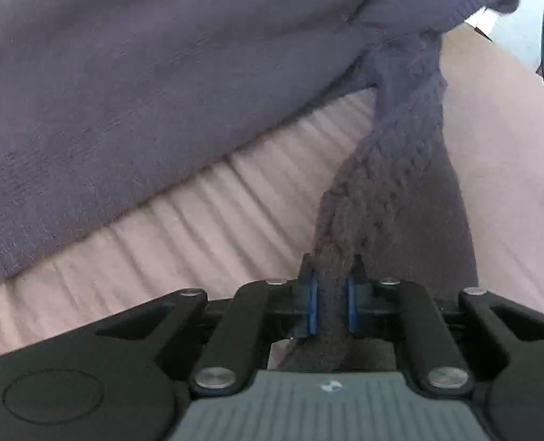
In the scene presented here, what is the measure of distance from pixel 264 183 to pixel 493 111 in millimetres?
346

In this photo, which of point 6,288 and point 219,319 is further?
point 6,288

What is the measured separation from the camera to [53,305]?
0.593 ft

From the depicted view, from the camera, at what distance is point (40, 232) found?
7.38 inches

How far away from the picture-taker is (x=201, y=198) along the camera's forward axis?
247mm

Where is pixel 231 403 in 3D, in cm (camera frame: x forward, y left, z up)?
(5.9, 0.7, -3.0)

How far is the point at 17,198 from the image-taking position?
17.7 cm

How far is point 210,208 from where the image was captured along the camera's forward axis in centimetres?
24.4

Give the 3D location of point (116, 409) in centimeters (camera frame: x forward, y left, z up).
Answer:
(5.6, 2.6, -3.1)

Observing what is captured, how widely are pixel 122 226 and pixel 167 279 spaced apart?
44mm

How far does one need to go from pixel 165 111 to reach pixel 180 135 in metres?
0.017

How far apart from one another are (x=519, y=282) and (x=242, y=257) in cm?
20.6

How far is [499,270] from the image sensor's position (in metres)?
0.260

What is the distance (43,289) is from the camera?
0.604 feet

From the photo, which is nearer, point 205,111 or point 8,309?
point 8,309

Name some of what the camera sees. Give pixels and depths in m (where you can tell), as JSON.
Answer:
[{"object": "pink bed cover", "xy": [197, 226], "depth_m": 0.234}, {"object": "dark purple knitted sweater", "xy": [138, 55]}]

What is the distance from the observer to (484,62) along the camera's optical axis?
21.61 inches

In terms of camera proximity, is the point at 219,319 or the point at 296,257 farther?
the point at 296,257
